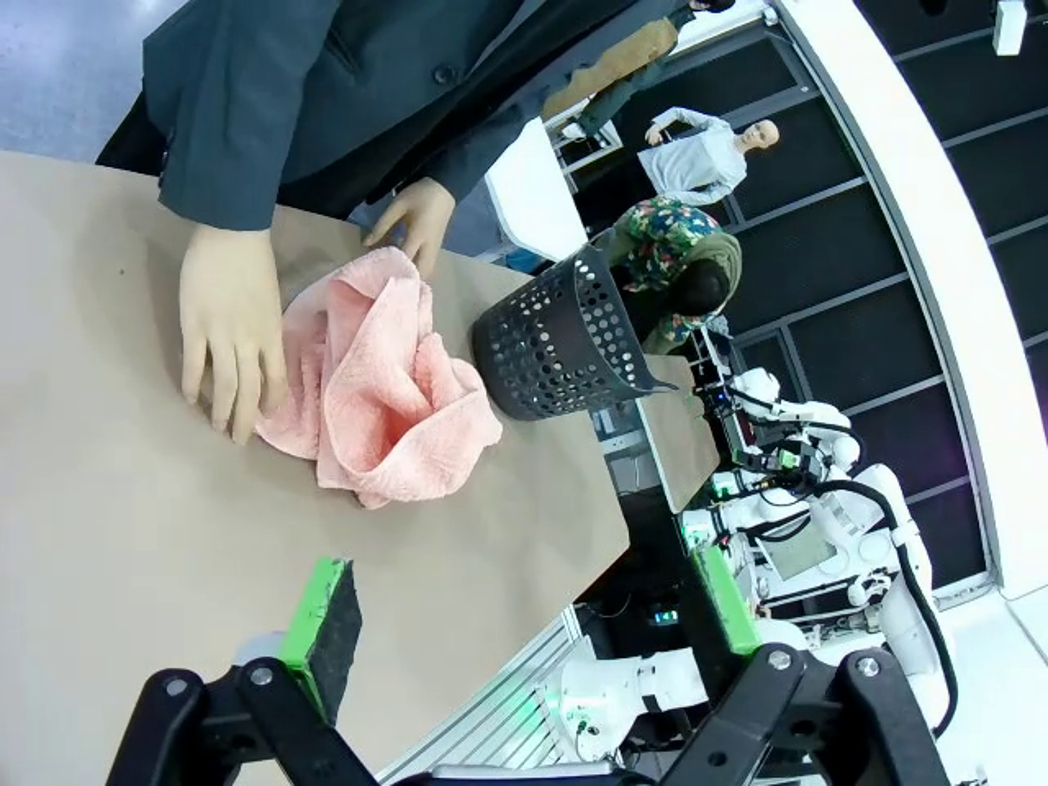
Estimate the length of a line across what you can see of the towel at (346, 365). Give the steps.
Real size ≈ 24.1 cm
Edges: (304, 292), (423, 498)
Size in the image = √((423 - 304)² + (498 - 292)²) = 238 px
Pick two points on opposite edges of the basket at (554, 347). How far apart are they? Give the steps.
Real size ≈ 20.7 cm
Edges: (524, 286), (592, 409)
Size in the image = √((592 - 524)² + (409 - 286)²) = 141 px
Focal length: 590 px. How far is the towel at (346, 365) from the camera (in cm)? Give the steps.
Distance = focal length · real size / size in the image = 590 · 24.1 / 238 = 59.7 cm
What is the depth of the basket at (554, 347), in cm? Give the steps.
Distance = focal length · real size / size in the image = 590 · 20.7 / 141 = 86.6 cm
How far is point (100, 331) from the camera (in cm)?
38.1
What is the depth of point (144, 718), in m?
0.087
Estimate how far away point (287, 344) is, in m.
0.549
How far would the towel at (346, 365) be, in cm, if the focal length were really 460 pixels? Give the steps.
Distance = focal length · real size / size in the image = 460 · 24.1 / 238 = 46.6 cm
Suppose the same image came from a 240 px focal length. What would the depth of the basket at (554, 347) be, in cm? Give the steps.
Distance = focal length · real size / size in the image = 240 · 20.7 / 141 = 35.2 cm
